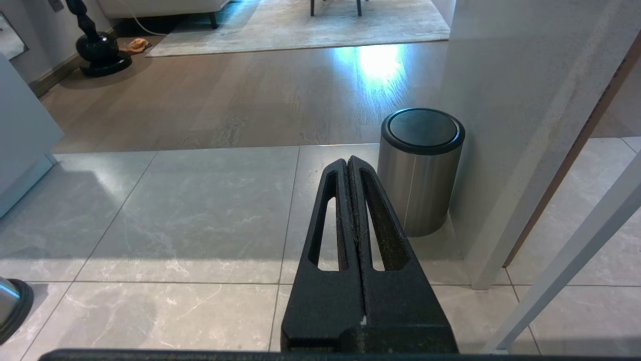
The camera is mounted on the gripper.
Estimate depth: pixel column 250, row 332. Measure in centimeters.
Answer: About 76.8 cm from the camera.
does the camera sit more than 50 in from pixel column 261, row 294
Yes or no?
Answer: no
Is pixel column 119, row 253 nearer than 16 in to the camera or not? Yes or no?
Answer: no
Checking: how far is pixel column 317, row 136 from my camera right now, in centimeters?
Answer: About 129.8 cm.
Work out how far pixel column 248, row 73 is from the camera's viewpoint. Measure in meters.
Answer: Depth: 1.716 m.
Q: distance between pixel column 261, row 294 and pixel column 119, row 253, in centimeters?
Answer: It's about 46.7 cm.
